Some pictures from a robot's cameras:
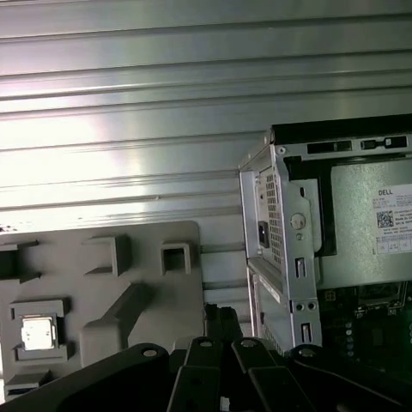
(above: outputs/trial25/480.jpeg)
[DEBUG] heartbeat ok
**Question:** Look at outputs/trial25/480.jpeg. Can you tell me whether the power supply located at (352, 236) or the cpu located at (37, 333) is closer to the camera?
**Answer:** Of the power supply located at (352, 236) and the cpu located at (37, 333), nearest the camera position is the power supply.

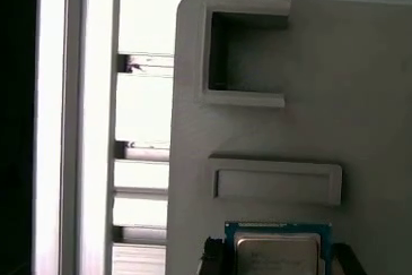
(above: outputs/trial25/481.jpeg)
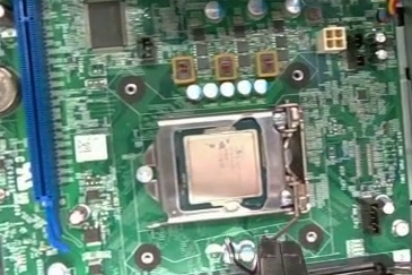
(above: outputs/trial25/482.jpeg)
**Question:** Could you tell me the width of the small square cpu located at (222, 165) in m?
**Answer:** The small square cpu located at (222, 165) measures 0.033 m across.

